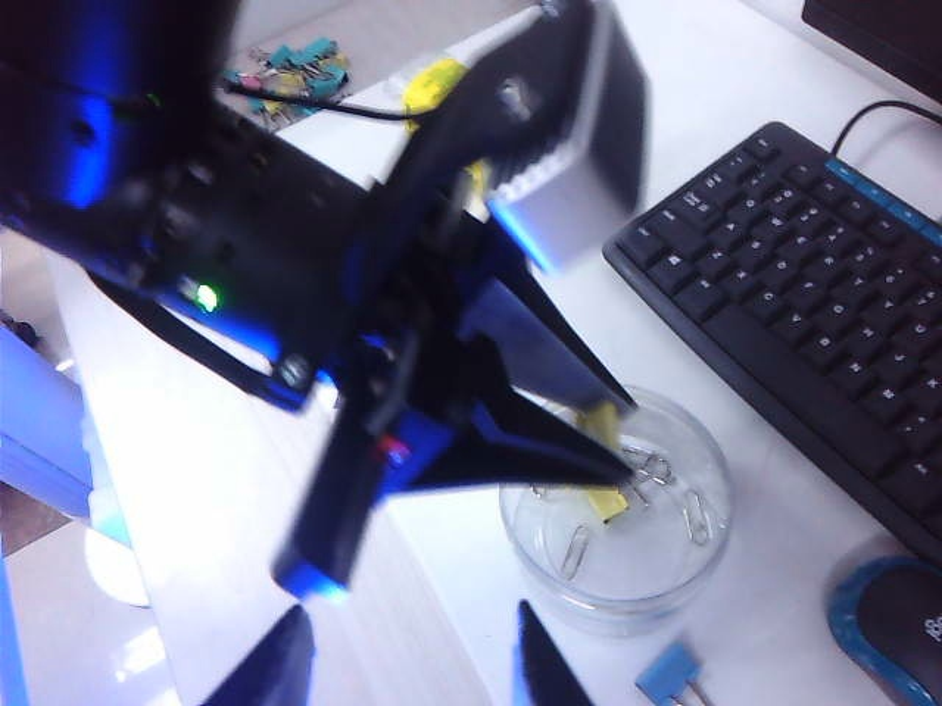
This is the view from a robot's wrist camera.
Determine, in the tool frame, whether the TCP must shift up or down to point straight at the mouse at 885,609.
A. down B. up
A
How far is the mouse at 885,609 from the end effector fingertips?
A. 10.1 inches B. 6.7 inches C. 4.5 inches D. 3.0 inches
A
